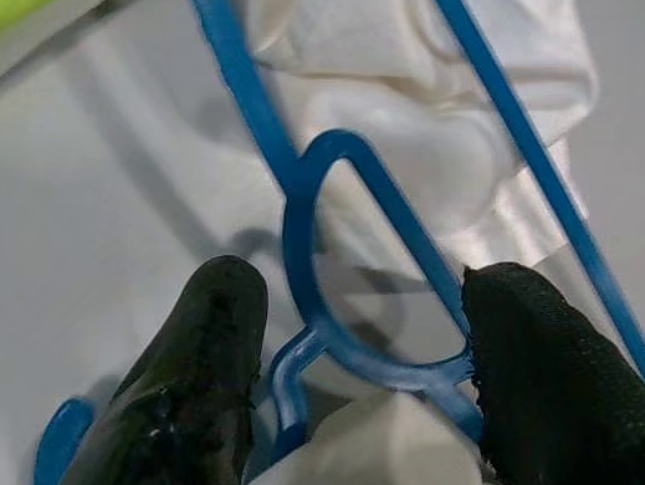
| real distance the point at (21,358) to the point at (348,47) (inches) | 4.5 |
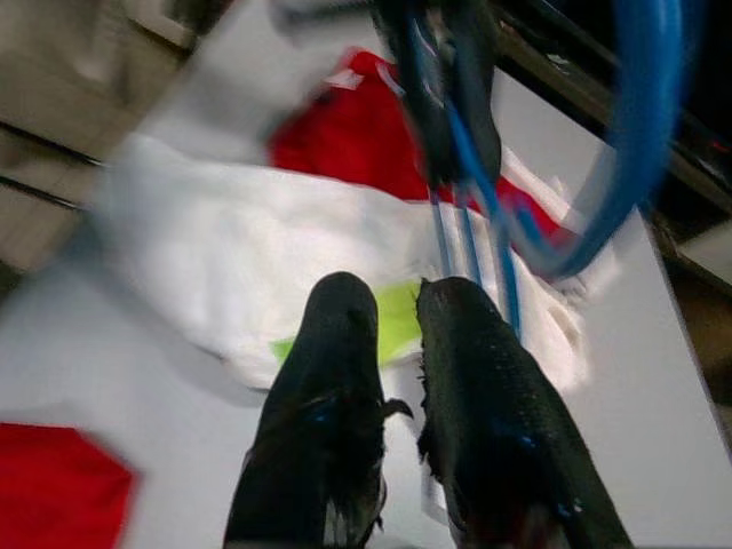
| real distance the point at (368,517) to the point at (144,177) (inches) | 10.6 |
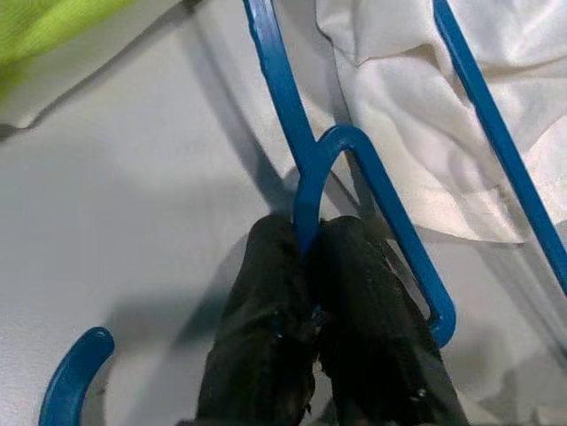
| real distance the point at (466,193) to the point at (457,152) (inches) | 0.7 |
